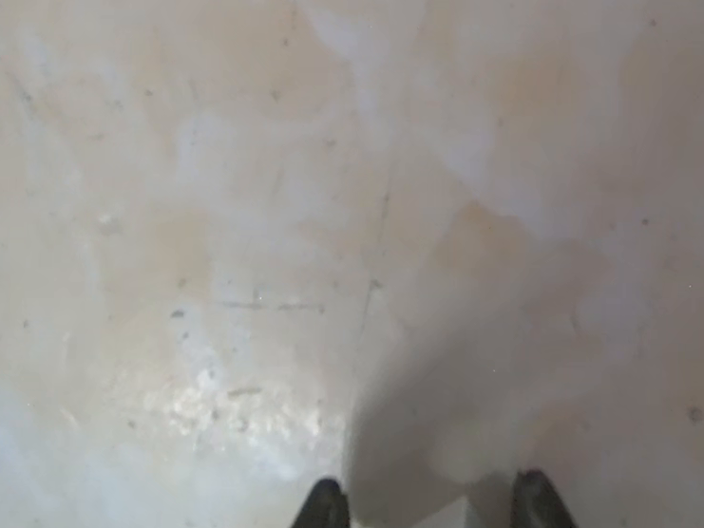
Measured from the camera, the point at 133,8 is 10 cm away.
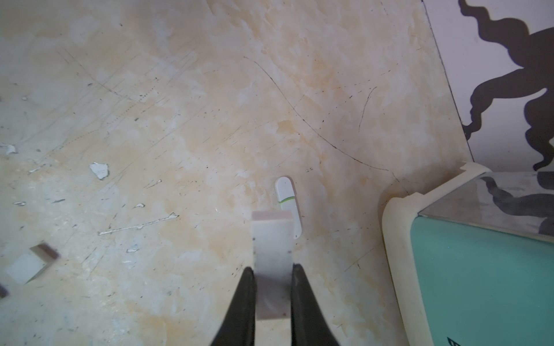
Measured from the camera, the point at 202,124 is 18 cm away.
